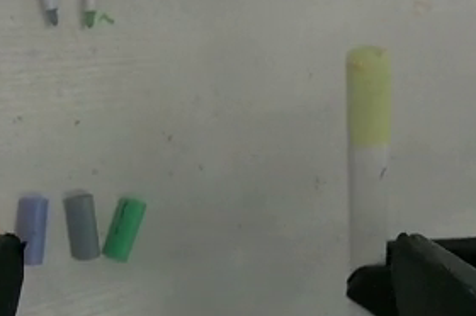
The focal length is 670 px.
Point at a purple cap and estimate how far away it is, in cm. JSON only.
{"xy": [31, 220], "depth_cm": 30.3}
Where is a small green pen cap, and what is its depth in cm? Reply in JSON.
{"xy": [130, 208], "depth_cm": 32.9}
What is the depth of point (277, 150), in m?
0.387
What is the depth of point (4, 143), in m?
0.305
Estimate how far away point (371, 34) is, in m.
0.432
